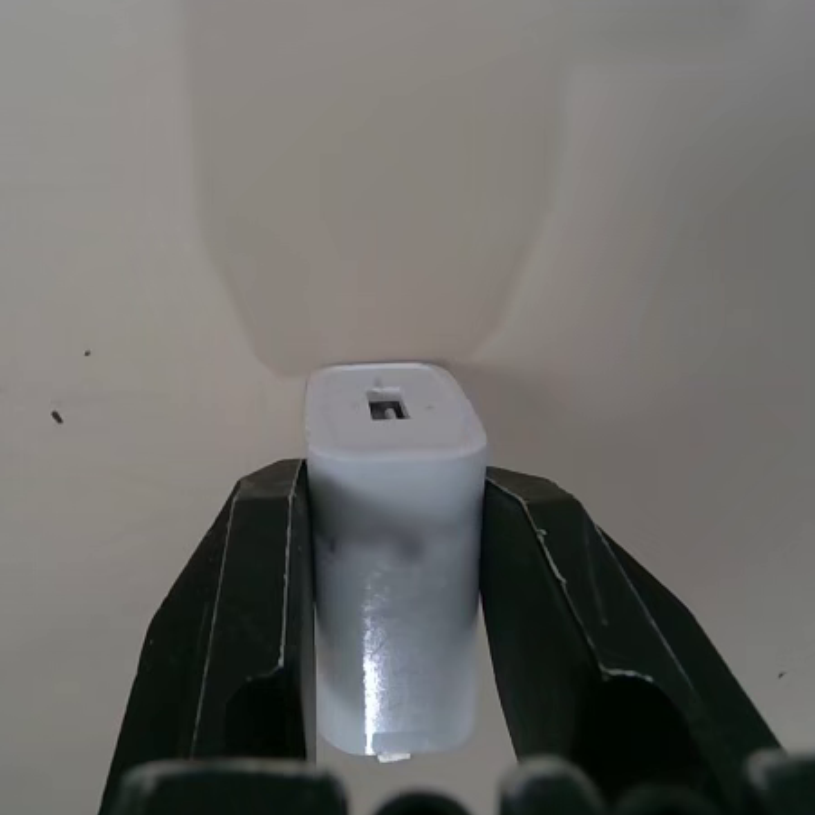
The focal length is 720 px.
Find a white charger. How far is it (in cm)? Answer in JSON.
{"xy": [398, 557], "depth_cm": 8.6}
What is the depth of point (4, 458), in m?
0.124
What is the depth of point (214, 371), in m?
0.121
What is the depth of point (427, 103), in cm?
10.5
